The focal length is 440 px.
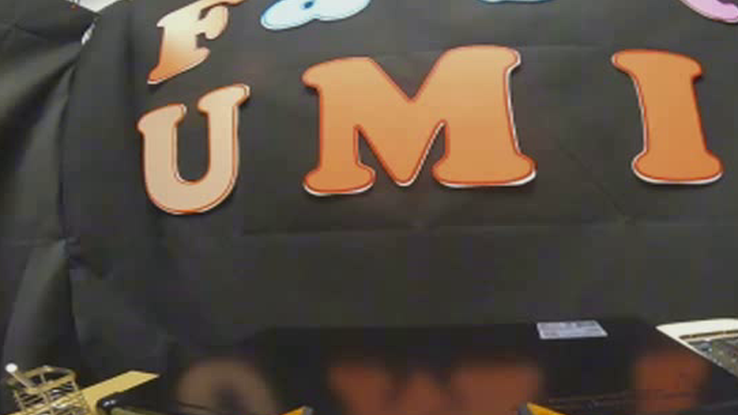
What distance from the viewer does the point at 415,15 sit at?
2.591ft

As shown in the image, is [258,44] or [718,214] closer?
[718,214]

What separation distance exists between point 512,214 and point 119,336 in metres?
0.91

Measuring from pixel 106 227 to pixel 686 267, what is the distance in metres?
1.21

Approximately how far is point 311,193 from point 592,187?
0.49 meters

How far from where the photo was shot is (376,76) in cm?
77.6

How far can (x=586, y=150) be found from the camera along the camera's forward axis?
663 mm

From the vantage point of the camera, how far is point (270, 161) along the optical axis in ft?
2.71

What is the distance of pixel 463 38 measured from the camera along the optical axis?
758 mm

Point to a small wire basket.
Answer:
[51,399]

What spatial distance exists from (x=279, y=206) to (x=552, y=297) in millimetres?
516

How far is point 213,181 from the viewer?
0.86m

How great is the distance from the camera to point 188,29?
0.96m

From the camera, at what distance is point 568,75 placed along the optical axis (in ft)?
2.25

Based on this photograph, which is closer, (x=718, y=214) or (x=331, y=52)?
(x=718, y=214)

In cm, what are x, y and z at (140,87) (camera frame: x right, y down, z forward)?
(-58.3, -36.2, 96.4)

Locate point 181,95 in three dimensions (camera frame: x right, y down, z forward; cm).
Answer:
(-43.5, -30.4, 91.9)

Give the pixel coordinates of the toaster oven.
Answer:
(435, 370)
